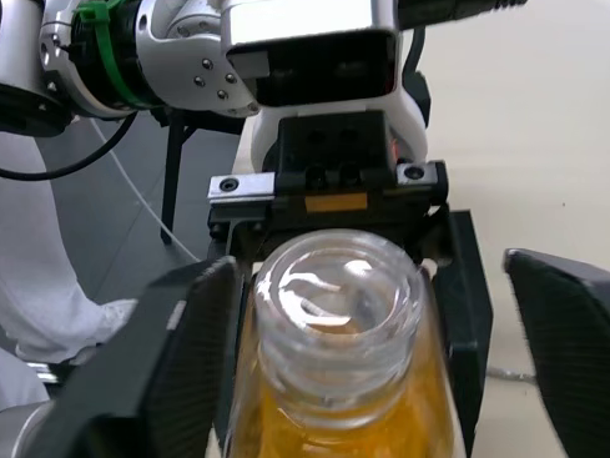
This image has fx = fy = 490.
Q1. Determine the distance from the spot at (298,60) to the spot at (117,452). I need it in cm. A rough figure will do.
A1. 9

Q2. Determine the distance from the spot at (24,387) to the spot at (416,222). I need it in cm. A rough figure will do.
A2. 87

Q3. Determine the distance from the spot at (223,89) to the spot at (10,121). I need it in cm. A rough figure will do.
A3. 12

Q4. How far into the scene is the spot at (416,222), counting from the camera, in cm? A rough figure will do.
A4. 15

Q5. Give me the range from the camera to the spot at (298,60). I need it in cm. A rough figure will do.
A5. 12

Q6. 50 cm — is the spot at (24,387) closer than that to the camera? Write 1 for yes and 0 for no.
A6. 0

